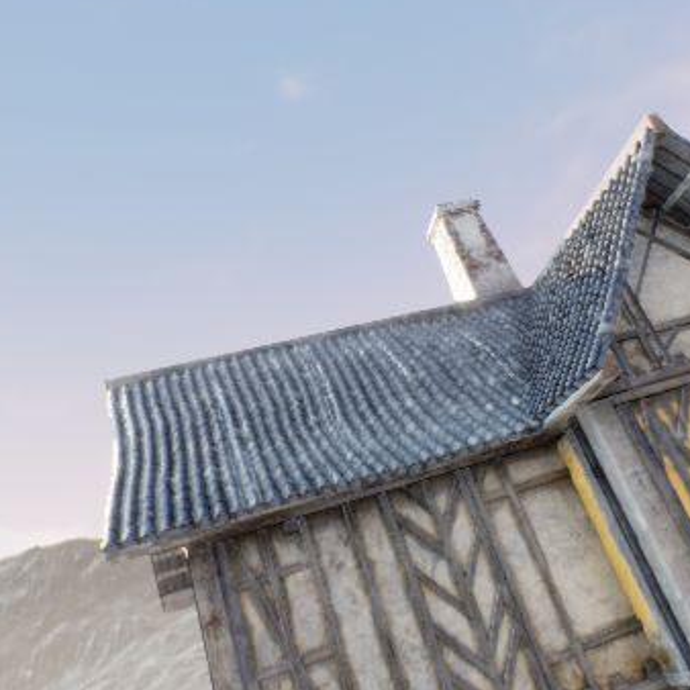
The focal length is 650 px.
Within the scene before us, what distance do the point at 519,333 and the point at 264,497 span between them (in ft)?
17.0

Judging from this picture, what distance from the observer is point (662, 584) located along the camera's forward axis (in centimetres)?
684

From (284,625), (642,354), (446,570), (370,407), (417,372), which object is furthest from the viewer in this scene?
(417,372)

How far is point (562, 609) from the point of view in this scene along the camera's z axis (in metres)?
7.18

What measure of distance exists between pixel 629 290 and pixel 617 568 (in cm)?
338

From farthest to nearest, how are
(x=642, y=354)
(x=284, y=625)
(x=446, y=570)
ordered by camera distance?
1. (x=642, y=354)
2. (x=446, y=570)
3. (x=284, y=625)

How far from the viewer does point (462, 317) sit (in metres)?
11.2

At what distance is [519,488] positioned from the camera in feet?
25.5

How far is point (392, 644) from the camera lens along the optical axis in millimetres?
6833

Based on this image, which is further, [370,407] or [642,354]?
[370,407]

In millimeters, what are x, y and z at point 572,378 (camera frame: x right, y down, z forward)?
(2407, 368, 6789)

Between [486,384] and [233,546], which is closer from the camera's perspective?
[233,546]

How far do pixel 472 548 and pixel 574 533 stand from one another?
1.28 metres

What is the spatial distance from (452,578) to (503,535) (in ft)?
2.62

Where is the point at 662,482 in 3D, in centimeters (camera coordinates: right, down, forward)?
(349, 152, 704)

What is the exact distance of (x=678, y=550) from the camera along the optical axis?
676 cm

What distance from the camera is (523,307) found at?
1107 cm

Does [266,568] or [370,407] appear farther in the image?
[370,407]

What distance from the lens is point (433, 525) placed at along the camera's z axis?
7.49 meters

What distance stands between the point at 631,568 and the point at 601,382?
7.34 feet

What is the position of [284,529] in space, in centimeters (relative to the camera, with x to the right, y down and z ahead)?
(-65, 206, 729)

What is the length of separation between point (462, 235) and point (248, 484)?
23.4 feet

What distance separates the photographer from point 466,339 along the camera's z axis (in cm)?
1020
